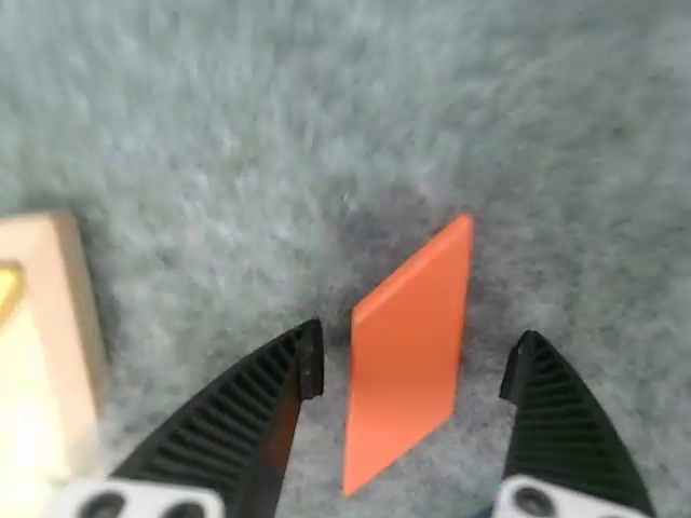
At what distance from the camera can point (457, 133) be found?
11.5cm

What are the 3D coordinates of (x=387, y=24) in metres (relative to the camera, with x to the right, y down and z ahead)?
(0.007, -0.054, 0.112)

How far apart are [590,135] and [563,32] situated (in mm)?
24

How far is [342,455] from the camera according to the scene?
0.129 m

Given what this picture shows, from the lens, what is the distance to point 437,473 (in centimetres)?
13.0

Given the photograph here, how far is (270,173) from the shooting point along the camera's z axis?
11.7cm

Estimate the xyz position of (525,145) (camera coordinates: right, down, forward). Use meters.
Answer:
(0.040, -0.027, 0.116)

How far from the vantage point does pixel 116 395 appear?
125 mm

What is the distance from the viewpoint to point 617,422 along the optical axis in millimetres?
127

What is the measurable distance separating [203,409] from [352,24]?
0.293 feet

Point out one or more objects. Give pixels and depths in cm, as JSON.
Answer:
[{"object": "orange parallelogram", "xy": [409, 350], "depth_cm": 11.6}]

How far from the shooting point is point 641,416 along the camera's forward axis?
127mm

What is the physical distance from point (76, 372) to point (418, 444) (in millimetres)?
87

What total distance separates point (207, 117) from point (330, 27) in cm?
3.5

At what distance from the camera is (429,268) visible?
4.38 inches
